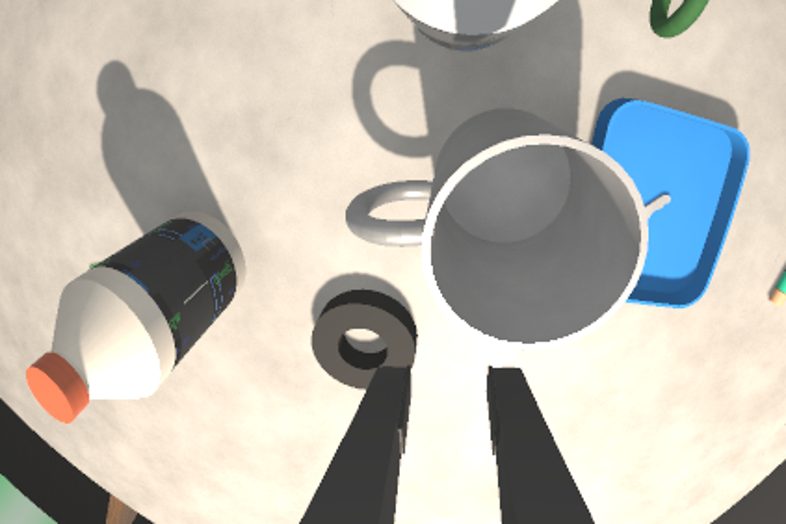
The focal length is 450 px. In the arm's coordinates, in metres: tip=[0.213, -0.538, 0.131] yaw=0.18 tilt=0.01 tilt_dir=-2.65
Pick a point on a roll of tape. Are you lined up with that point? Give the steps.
Roll of tape: at (363, 314)
Spot straight below the gripper: (452, 192)
Offset right in the image ≈ -0.053 m
Offset up in the image ≈ -0.073 m
Image right, in the arm's axes = (cos(yaw), sin(yaw)) = (cos(0.18), sin(0.18)) = (0.984, 0.179)
Image up, in the arm's axes = (-sin(yaw), cos(yaw)) = (-0.179, 0.984)
Move = offset right * image right + offset up * image up = -0.053 * (0.984, 0.179) + (-0.073) * (-0.179, 0.984) = (-0.039, -0.081) m
New position = tip + move = (0.213, -0.538) + (-0.039, -0.081) = (0.174, -0.619) m
Distance to move = sqrt((-0.039)^2 + (-0.081)^2) = 0.090 m
Lined up (within 0.02 m)? 0.090 >= 0.02, so no
